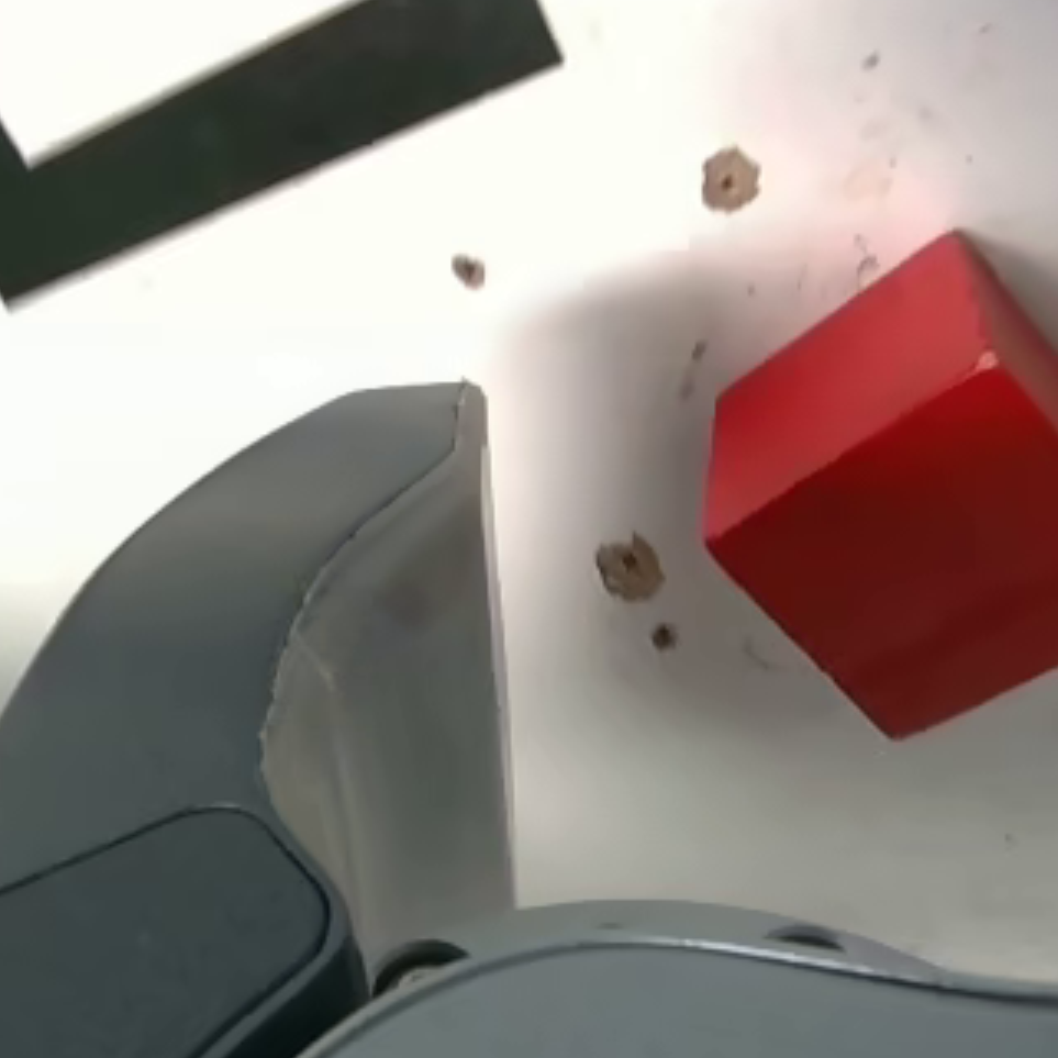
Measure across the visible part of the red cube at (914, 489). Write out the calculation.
True size ≈ 5.3 cm
Opposite edges: (803, 336), (1045, 669)
Apparent size = √((1045 − 803)² + (669 − 336)²) = 412 px
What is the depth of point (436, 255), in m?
0.185
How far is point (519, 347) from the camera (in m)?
0.191
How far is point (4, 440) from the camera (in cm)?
22.0
